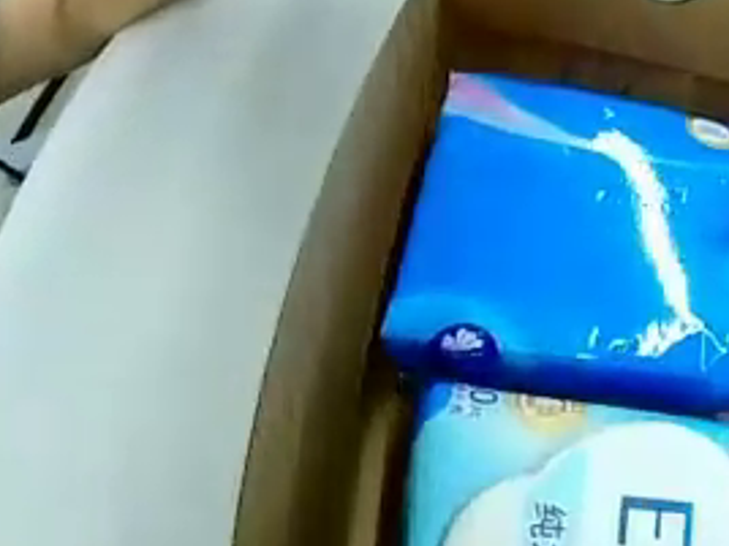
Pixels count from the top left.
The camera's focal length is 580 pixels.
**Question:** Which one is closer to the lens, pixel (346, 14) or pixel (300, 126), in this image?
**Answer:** Pixel (300, 126).

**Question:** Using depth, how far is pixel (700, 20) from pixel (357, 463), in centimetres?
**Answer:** 19.0 cm.

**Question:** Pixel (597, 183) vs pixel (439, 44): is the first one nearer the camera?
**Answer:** Yes.

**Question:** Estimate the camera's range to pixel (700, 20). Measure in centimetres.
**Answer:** 16.4 cm.

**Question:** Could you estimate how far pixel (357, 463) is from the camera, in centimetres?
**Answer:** 17.2 cm.

